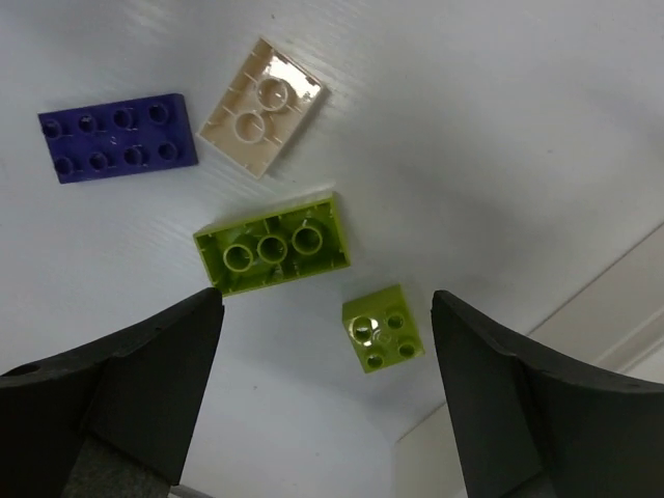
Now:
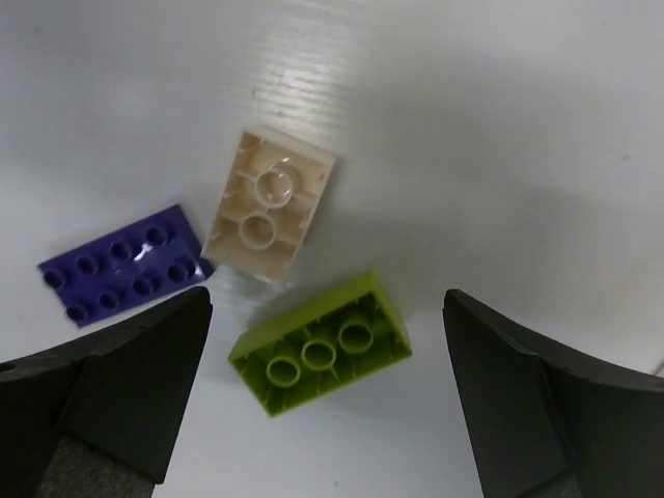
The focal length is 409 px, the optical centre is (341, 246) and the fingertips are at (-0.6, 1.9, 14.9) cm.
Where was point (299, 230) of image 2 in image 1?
[282, 137]
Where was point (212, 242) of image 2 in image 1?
[207, 127]
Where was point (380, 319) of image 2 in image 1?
[331, 229]
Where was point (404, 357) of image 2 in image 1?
[343, 266]
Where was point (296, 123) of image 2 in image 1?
[300, 51]
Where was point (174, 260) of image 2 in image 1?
[167, 140]
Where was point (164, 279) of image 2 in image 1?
[154, 154]
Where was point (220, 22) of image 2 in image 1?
out of view
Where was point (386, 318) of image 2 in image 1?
[336, 230]
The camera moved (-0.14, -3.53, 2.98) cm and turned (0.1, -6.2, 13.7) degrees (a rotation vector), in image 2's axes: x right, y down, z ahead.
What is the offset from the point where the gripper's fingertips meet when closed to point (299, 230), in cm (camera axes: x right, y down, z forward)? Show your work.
Match in image 1: (282, 137)
Lens distortion: small
Corrected for the turn = (282, 137) rotated by (-0.1, 6.2, -13.7) degrees = (303, 151)
Disparity in y = 151 - 230 = -79 px
Pixels from centre = 151 - 246 = -95 px
Depth = (focal length × move down - pixels from centre × move ahead) / disparity = (409 × (-3.53) - (-95) × 2.98) / (-79) = (-1443.77 - (-283.1)) / (-79) = -1160.67 / (-79) = 14.7 cm
Right of the camera = (x - centre x) × depth / focal length = (299 - 341) × 14.7 / 409 = -1.5 cm
Down from the camera = (y - centre y) × depth / focal length = (230 - 246) × 14.7 / 409 = -0.6 cm
From the fingertips = (right, down, depth) - fingertips = (-1.5, -0.6, 14.7) - (-0.6, 1.9, 14.9) = (-0.9, -2.5, -0.2) cm
Would closing now pinch that exact spot? no
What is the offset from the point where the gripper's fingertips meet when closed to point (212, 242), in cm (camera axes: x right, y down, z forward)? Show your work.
Match in image 1: (207, 127)
Lens distortion: small
Corrected for the turn = (207, 127) rotated by (-0.1, 6.2, -13.7) degrees = (231, 160)
Disparity in y = 160 - 242 = -82 px
Pixels from centre = 160 - 246 = -86 px
Depth = (focal length × move down - pixels from centre × move ahead) / disparity = (409 × (-3.53) - (-86) × 2.98) / (-82) = (-1443.77 - (-256.28)) / (-82) = -1187.49 / (-82) = 14.5 cm
Right of the camera = (x - centre x) × depth / focal length = (212 - 341) × 14.5 / 409 = -4.6 cm
Down from the camera = (y - centre y) × depth / focal length = (242 - 246) × 14.5 / 409 = -0.1 cm
From the fingertips = (right, down, depth) - fingertips = (-4.6, -0.1, 14.5) - (-0.6, 1.9, 14.9) = (-4.0, -2.0, -0.4) cm
Would closing now pinch that exact spot? maybe
